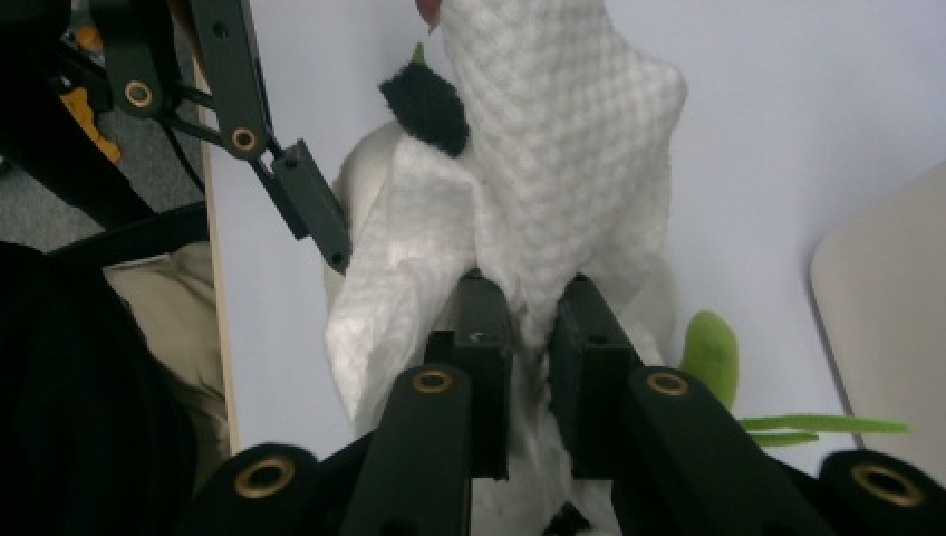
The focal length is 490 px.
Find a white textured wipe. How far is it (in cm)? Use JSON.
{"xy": [543, 206], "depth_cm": 8.4}
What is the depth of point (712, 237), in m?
0.271
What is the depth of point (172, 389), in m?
0.360
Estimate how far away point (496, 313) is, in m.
0.086
